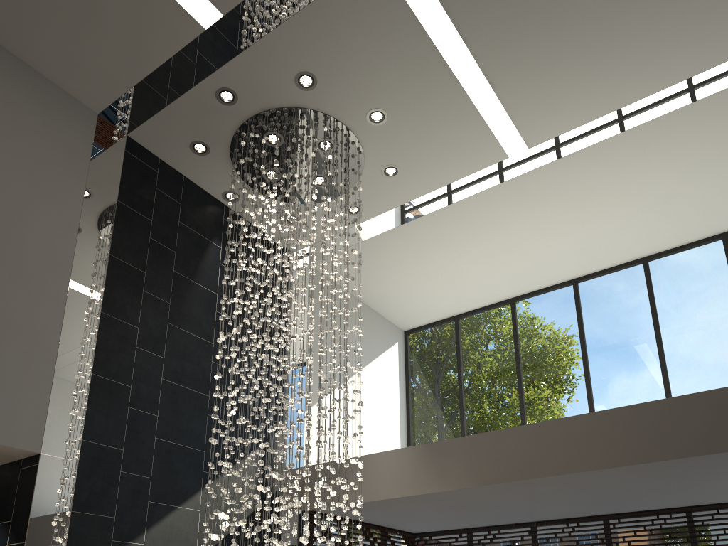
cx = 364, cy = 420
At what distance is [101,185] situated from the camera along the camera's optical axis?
17.6 ft

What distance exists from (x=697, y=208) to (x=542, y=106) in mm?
2522

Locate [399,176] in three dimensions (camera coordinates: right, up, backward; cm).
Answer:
(36, 248, -625)

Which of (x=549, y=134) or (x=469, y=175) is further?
(x=469, y=175)

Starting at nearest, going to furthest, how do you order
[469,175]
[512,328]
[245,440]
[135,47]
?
1. [245,440]
2. [135,47]
3. [469,175]
4. [512,328]

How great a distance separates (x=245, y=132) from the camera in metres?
5.67

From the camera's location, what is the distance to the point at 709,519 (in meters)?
6.45

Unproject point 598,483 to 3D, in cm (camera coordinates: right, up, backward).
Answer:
(211, -57, -552)

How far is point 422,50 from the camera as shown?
16.0 ft

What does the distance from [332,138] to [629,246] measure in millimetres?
3926

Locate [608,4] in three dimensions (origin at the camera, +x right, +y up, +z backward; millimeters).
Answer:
(1808, 3068, -4525)

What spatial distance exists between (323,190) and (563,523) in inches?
183

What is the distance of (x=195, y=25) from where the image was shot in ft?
15.3

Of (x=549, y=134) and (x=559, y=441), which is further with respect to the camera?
(x=549, y=134)

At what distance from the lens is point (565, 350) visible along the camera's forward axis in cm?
795

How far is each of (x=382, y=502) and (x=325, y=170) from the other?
3.21 m

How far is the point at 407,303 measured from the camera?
344 inches

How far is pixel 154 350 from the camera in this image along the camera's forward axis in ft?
18.1

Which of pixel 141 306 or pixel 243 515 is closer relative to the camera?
pixel 141 306

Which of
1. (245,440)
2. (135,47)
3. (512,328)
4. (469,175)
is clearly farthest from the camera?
(512,328)

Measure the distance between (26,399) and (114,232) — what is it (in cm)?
177

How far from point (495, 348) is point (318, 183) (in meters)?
3.51

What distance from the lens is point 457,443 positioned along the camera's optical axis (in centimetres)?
585
